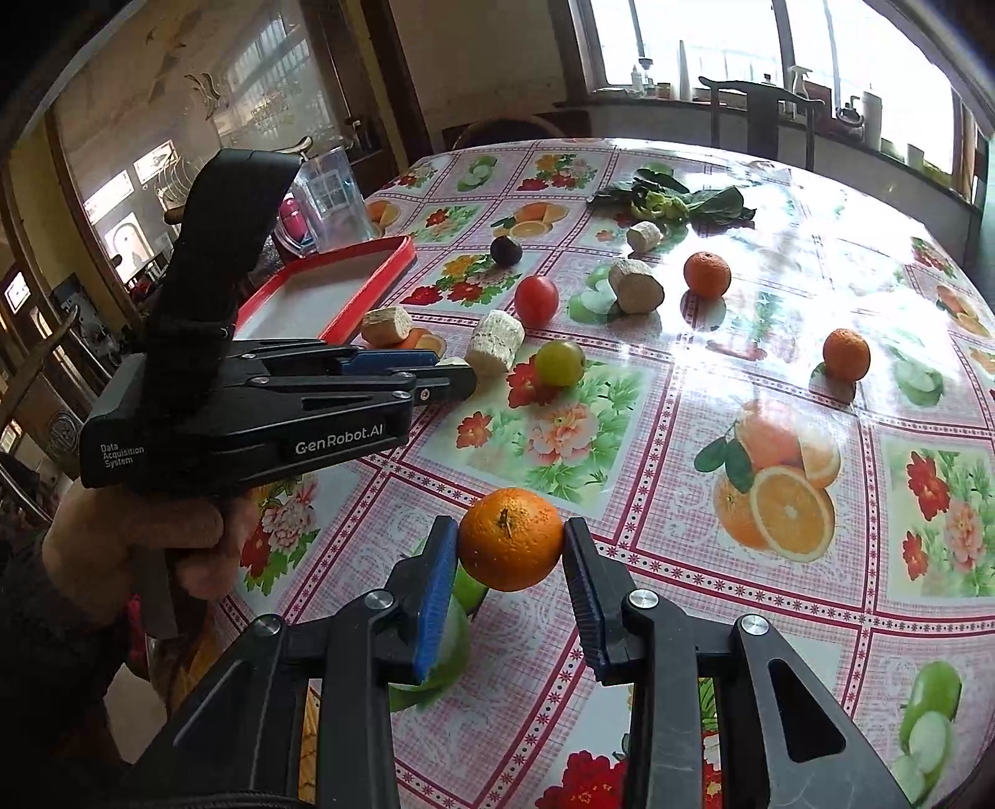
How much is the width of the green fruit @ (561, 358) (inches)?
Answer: Roughly 1.1 in.
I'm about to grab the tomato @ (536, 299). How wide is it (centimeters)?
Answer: Roughly 2.9 cm.
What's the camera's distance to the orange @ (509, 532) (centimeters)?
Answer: Roughly 10.9 cm.
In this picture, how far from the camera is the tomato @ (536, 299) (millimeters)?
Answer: Roughly 234 mm.
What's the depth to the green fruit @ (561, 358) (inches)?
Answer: Roughly 7.7 in.
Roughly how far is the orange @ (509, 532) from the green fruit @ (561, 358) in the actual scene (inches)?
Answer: Roughly 4.5 in.
